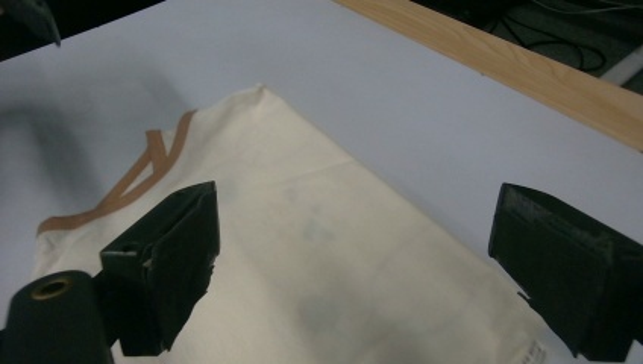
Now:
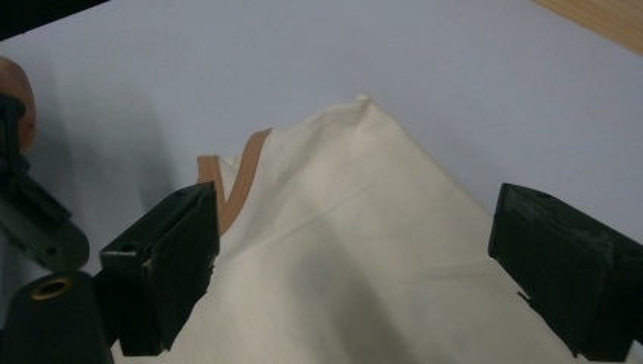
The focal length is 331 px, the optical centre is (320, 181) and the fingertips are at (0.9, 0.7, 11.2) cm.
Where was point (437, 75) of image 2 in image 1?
[311, 69]
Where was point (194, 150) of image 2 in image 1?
[143, 129]
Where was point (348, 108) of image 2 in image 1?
[251, 93]
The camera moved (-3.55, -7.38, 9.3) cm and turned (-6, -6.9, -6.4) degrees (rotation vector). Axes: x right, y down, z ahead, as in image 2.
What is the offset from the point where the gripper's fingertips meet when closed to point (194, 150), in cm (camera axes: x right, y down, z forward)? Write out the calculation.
Match in image 1: (143, 129)
Lens distortion: small
With the camera's turn undone = (143, 129) rotated by (6, 6.9, 6.4) degrees = (196, 80)
Shift in y = 80 - 150 = -70 px
Pixels from centre = 80 - 181 = -101 px
Depth = (focal length * move down - pixels from centre * move ahead) / shift = (331 * (-7.38) - (-101) * 9.3) / (-70) = (-2442.78 - (-939.3)) / (-70) = -1503.48 / (-70) = 21.5 cm
Right of the camera = (x - centre x) * depth / focal length = (194 - 320) * 21.5 / 331 = -8.2 cm
Down from the camera = (y - centre y) * depth / focal length = (150 - 181) * 21.5 / 331 = -2.0 cm
From the fingertips = (right, down, depth) - fingertips = (-8.2, -2.0, 21.5) - (0.9, 0.7, 11.2) = (-9.1, -2.7, 10.3) cm
Between the fingers? no
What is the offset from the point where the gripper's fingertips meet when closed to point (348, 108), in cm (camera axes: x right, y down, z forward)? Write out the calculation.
Match in image 1: (251, 93)
Lens distortion: small
With the camera's turn undone = (251, 93) rotated by (6, 6.9, 6.4) degrees = (302, 51)
Shift in y = 51 - 108 = -57 px
Pixels from centre = 51 - 181 = -130 px
Depth = (focal length * move down - pixels from centre * move ahead) / shift = (331 * (-7.38) - (-130) * 9.3) / (-57) = (-2442.78 - (-1209)) / (-57) = -1233.78 / (-57) = 21.6 cm
Right of the camera = (x - centre x) * depth / focal length = (348 - 320) * 21.6 / 331 = 1.8 cm
Down from the camera = (y - centre y) * depth / focal length = (108 - 181) * 21.6 / 331 = -4.8 cm
From the fingertips = (right, down, depth) - fingertips = (1.8, -4.8, 21.6) - (0.9, 0.7, 11.2) = (0.9, -5.5, 10.4) cm
Between the fingers? no
